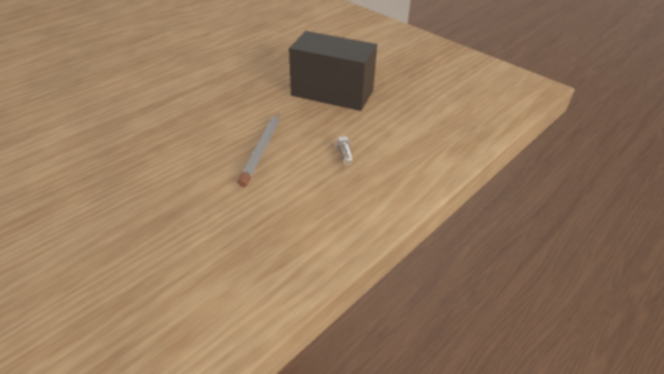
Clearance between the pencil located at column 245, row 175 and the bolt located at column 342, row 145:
5.7 centimetres
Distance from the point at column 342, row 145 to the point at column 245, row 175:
8.7 centimetres
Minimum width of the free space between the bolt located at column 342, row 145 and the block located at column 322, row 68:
5.8 centimetres
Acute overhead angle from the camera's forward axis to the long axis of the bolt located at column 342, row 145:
10°
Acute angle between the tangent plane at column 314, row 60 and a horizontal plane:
90°
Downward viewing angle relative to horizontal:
42°
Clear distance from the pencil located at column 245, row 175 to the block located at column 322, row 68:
3.7 centimetres
